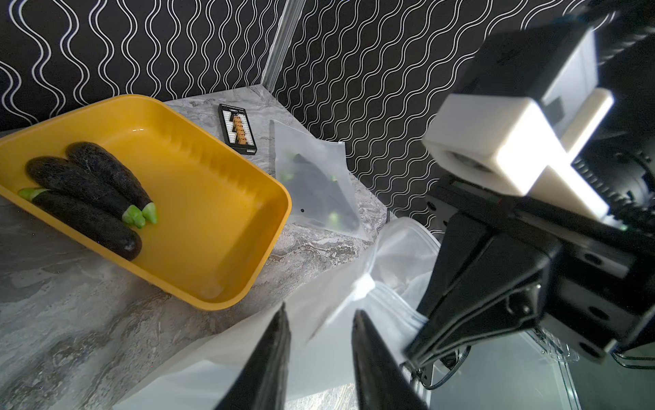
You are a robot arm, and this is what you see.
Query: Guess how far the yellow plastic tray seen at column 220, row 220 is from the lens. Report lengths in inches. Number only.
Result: 17.0
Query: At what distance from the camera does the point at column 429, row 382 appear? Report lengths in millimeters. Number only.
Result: 457
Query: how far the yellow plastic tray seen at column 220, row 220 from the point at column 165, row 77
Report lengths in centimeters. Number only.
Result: 34.9
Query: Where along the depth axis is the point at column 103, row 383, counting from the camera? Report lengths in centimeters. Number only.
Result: 25.8
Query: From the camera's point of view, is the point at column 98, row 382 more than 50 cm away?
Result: No.
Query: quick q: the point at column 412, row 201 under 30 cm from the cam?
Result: No.
